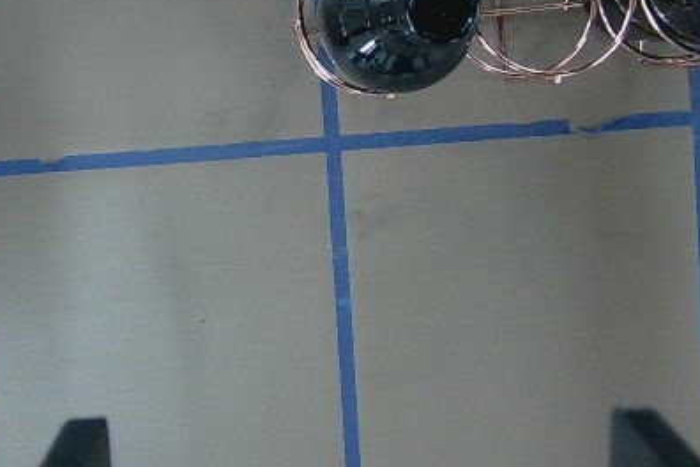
Hey, is the hand aimed at the bottle seen at 398,6 to within about 5 centimetres? Answer yes or no.
No
Project the fingertip-to-bottle seen at 398,6 vector onto the approach axis: how long is it (cm)?
12.9 centimetres
